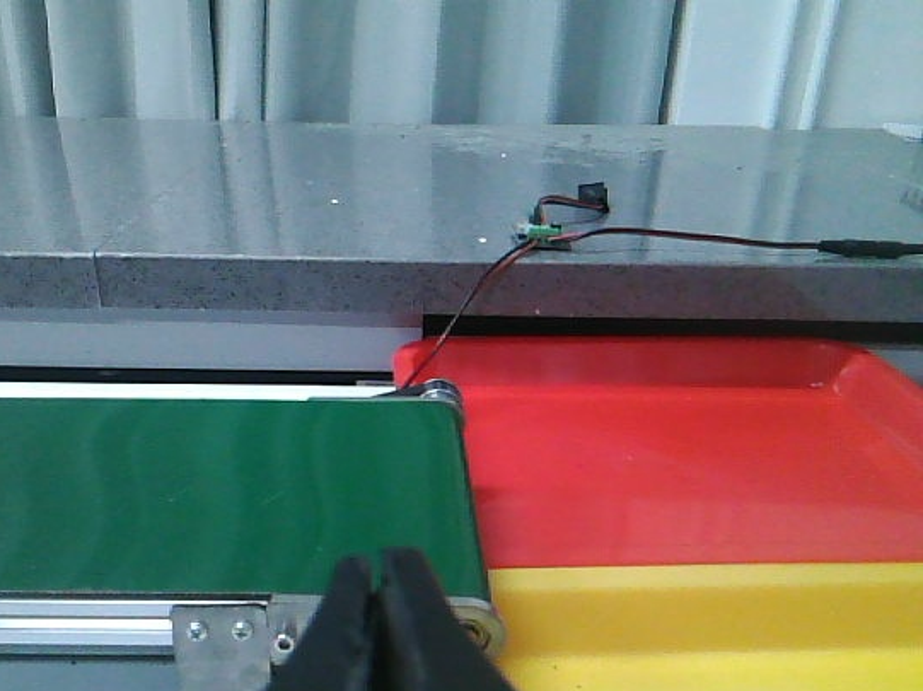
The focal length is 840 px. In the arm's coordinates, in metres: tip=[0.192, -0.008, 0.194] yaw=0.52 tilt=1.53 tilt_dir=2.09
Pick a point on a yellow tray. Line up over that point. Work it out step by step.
Yellow tray: at (727, 690)
Where the gripper would land: below the picture
Error right in the picture ≈ 0.136 m
Error up in the picture ≈ 0.173 m
Picture right, in the arm's axes = (cos(yaw), sin(yaw)) = (cos(0.52), sin(0.52)) = (0.868, 0.497)
Picture up, in the arm's axes = (-sin(yaw), cos(yaw)) = (-0.497, 0.868)
Move = error right × picture right + error up × picture up = 0.136 × (0.868, 0.497) + 0.173 × (-0.497, 0.868) = (0.032, 0.218) m
Target = tip + move = (0.192, -0.008) + (0.032, 0.218) = (0.224, 0.210) m
Length of the move = √(0.032² + 0.218²) = 0.220 m
Lined up already (within 0.02 m)? 0.220 ≥ 0.02, so no
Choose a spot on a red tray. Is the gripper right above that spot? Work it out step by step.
Red tray: at (621, 451)
Where the gripper would land: below the picture
Error right in the picture ≈ 0.144 m
Error up in the picture ≈ 0.367 m
Picture right, in the arm's axes = (cos(yaw), sin(yaw)) = (cos(0.52), sin(0.52)) = (0.868, 0.497)
Picture up, in the arm's axes = (-sin(yaw), cos(yaw)) = (-0.497, 0.868)
Move = error right × picture right + error up × picture up = 0.144 × (0.868, 0.497) + 0.367 × (-0.497, 0.868) = (-0.057, 0.390) m
Target = tip + move = (0.192, -0.008) + (-0.057, 0.390) = (0.135, 0.382) m
Length of the move = √((-0.057)² + 0.390²) = 0.394 m
Lined up (within 0.02 m)? 0.394 ≥ 0.02, so no
